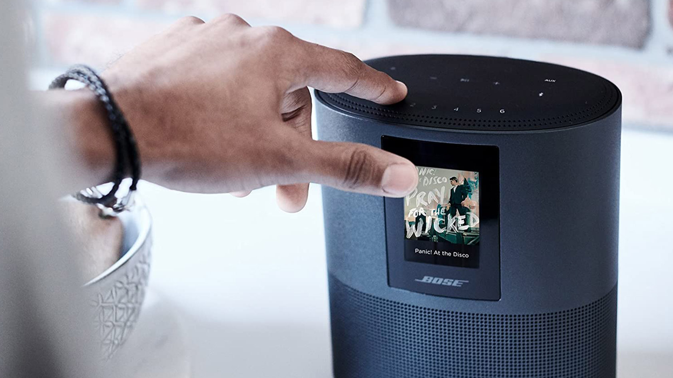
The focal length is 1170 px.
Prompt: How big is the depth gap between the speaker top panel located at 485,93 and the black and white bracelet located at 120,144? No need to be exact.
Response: 13 centimetres

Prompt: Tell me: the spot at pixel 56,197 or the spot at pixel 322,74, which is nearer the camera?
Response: The spot at pixel 56,197

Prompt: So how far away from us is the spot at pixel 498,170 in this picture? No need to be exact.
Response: 63 centimetres

